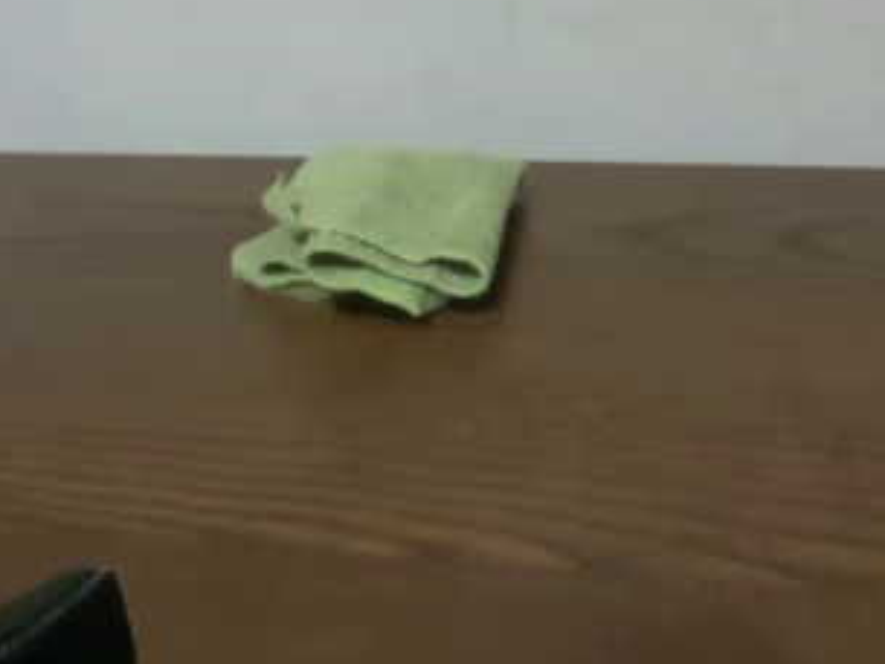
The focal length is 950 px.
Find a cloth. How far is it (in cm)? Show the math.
Pixel: (387, 213)
Edge pixels: (269, 215), (500, 241)
Size in the image = √((500 - 269)² + (241 - 215)²) = 232 px
True size ≈ 11.6 cm
Depth = focal length · true size / size in the image = 950 · 11.6 / 232 = 47.5 cm
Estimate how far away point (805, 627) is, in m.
0.299
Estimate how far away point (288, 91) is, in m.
0.669
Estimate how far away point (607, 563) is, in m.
0.327
